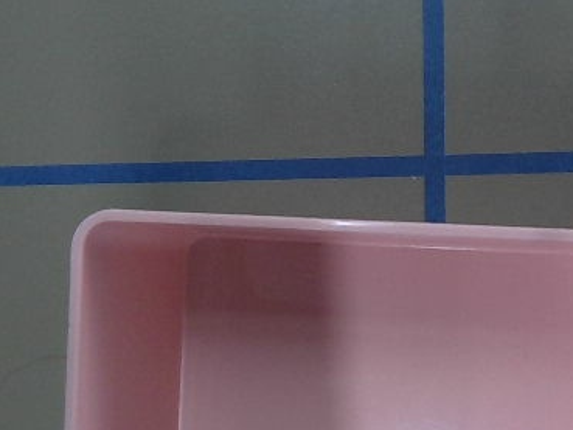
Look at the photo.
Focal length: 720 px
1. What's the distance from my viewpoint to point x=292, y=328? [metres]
Around 0.354 m.
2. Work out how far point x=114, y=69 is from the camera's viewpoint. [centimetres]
Its depth is about 37.3 cm.
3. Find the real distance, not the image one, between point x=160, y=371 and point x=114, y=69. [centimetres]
~15.3 cm
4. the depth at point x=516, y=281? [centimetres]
33.6 cm from the camera.
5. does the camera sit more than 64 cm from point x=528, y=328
No.
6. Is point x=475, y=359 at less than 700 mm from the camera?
Yes.
